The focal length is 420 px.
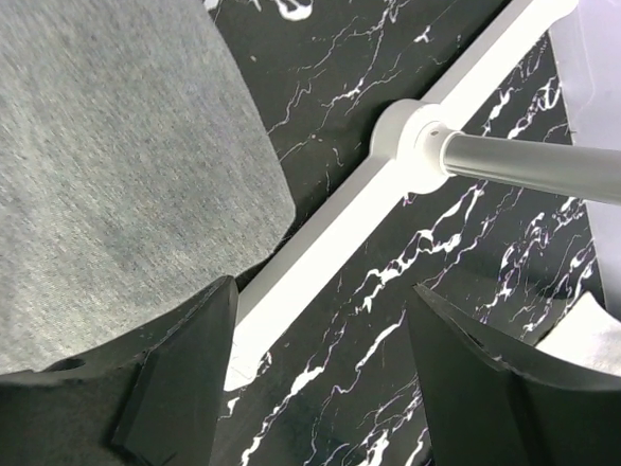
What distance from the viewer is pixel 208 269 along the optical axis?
0.221 metres

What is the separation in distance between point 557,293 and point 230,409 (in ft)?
1.320

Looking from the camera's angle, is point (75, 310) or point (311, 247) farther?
point (311, 247)

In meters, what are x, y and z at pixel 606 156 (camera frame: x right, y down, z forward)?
(0.132, -0.034, 0.179)

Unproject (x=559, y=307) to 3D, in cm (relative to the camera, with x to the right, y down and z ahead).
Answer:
(29.8, 8.9, 48.2)

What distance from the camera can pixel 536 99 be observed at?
0.359 m

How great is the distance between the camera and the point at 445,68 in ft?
0.952

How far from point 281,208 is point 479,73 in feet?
0.539

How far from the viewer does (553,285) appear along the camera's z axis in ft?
1.515

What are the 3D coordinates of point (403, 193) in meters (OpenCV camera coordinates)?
(0.059, -0.025, 0.265)

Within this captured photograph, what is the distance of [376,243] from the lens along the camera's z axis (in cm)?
29.4

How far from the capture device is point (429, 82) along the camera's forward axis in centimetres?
28.5

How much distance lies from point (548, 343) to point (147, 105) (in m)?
0.492

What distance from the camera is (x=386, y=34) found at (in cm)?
25.7

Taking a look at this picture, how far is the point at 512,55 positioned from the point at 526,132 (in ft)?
0.321

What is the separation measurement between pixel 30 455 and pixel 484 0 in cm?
35.2

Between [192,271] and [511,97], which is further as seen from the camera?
[511,97]

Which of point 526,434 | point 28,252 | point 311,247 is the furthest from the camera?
point 311,247

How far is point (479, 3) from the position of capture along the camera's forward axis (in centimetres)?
29.4

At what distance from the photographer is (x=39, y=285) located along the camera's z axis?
184 millimetres

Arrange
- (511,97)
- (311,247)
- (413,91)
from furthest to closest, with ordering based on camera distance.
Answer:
(511,97) → (413,91) → (311,247)

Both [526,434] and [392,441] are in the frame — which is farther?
[392,441]

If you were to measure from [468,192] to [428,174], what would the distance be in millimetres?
100
